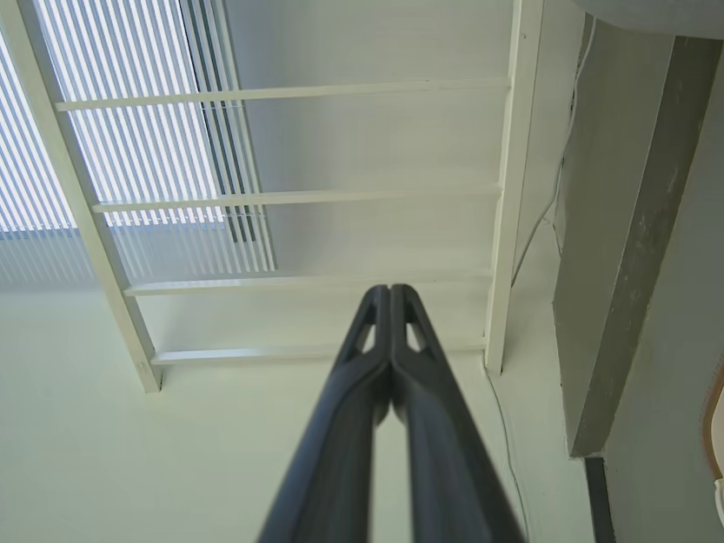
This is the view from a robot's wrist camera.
Prompt: Could you estimate how far pixel 706,139 is from the camera? Answer in inches. No need to be exact.
Response: About 24 in

Prompt: If I'm looking through this camera, how far away is pixel 501,274? Answer in inches. No need to be exact.
Response: About 36 in

Prompt: Where along the depth axis is pixel 475,357, counting from the camera? Answer in inches. No need to be exact.
Response: About 41 in

